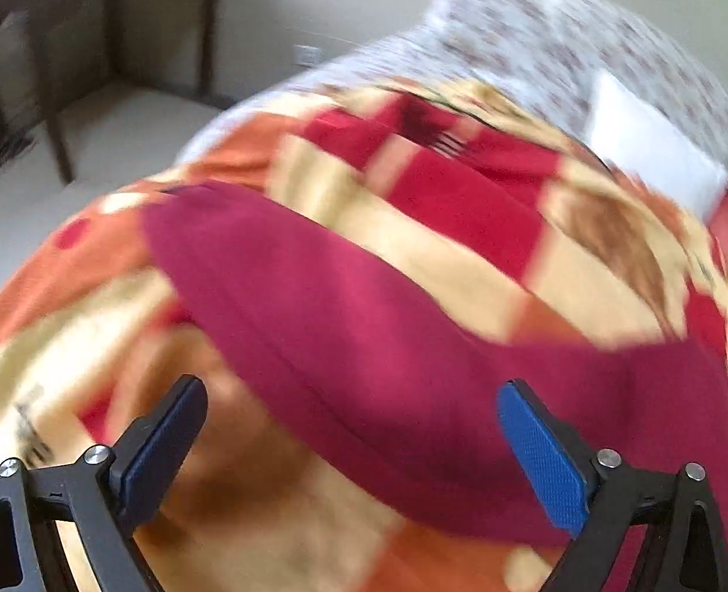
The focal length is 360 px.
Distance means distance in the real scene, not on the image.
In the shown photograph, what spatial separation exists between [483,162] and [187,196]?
269mm

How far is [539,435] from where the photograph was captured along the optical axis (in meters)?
0.08

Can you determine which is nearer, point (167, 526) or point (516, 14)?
point (167, 526)

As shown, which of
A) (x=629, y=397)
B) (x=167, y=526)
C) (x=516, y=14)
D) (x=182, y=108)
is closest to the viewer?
(x=167, y=526)

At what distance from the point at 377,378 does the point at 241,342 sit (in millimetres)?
66

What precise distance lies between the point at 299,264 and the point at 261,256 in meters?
0.02

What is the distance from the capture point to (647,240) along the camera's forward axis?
303 mm

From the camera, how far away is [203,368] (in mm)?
159

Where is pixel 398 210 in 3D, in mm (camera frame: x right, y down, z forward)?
(24, -60, 248)

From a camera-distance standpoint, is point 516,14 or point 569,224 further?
point 516,14

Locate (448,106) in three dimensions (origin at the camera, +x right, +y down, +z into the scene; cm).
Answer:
(11.2, -24.6, 41.5)

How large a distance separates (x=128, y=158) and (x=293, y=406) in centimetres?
145.7

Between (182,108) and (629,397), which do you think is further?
(182,108)

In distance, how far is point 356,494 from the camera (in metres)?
0.15

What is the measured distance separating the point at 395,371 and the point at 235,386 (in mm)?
76

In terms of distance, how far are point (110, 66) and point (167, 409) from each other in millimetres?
2280

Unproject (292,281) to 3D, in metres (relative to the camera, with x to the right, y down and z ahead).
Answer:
(-0.039, -0.008, 0.194)

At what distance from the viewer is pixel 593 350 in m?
0.19

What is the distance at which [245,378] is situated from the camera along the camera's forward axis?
15.6 cm

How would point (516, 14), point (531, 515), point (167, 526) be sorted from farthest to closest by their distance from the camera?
point (516, 14) → point (531, 515) → point (167, 526)

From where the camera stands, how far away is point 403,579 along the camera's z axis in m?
0.13

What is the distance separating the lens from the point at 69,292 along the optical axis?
6.57 inches

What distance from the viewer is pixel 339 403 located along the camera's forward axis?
15.5 centimetres
